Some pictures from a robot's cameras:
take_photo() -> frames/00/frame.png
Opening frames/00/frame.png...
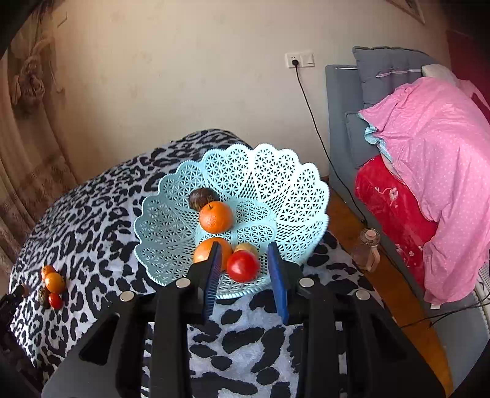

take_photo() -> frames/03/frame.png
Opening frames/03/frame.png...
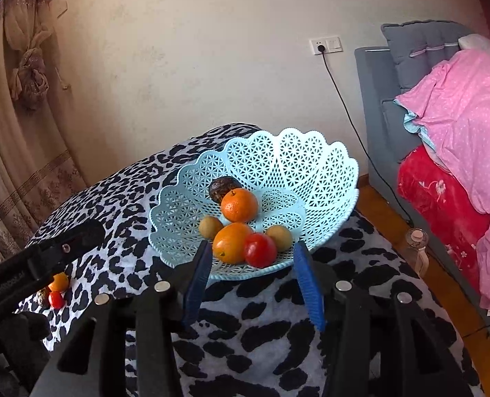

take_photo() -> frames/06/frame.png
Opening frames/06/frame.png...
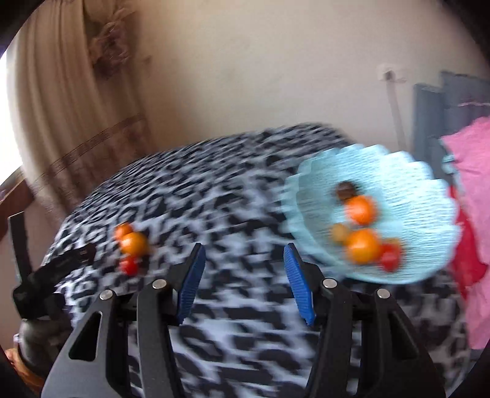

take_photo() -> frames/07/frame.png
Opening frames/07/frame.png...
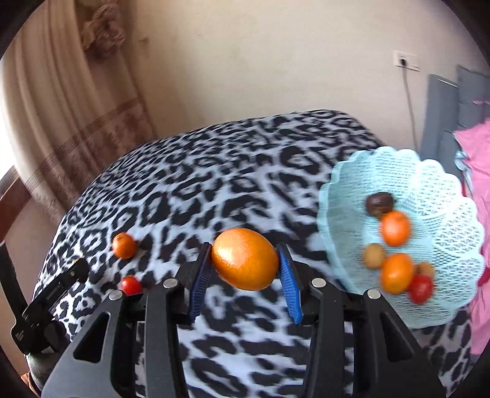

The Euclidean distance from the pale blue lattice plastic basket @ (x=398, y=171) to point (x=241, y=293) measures 25.2 cm.
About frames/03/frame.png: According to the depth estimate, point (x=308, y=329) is 12.6 cm from the camera.
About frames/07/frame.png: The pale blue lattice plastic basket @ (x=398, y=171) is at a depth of 18.8 cm.
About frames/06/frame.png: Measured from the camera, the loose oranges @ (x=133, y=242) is 23.5 cm away.
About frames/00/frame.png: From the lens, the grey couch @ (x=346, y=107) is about 88.5 cm away.
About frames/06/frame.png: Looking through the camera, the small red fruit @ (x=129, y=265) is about 21.6 cm away.
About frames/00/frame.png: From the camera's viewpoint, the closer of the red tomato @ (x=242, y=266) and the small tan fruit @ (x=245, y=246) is the red tomato.
